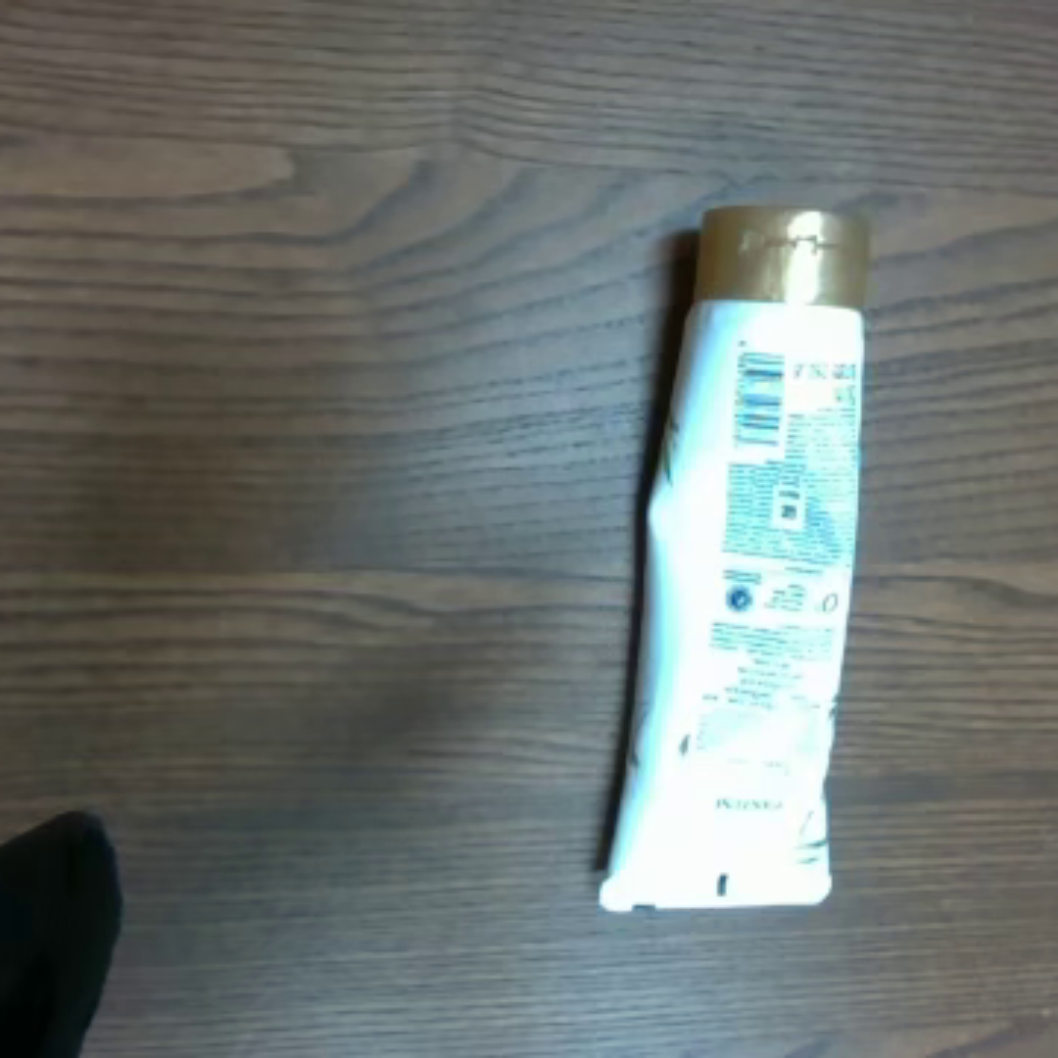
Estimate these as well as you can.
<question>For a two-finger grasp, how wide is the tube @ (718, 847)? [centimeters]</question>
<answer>About 5.8 centimeters.</answer>
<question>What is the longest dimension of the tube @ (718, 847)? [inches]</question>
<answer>About 8.1 inches.</answer>
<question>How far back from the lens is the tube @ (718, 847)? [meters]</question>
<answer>About 0.286 meters.</answer>
